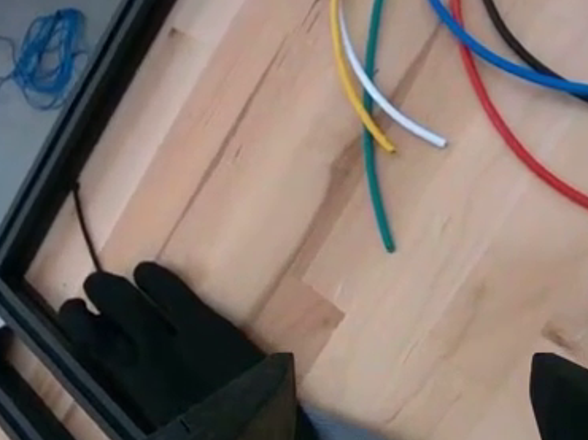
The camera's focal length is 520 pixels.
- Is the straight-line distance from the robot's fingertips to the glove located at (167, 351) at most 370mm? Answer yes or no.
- Yes.
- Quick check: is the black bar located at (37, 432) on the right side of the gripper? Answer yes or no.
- No.
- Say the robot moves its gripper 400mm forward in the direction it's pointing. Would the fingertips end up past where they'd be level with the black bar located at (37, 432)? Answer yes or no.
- Yes.
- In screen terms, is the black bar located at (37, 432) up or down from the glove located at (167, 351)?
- Down.
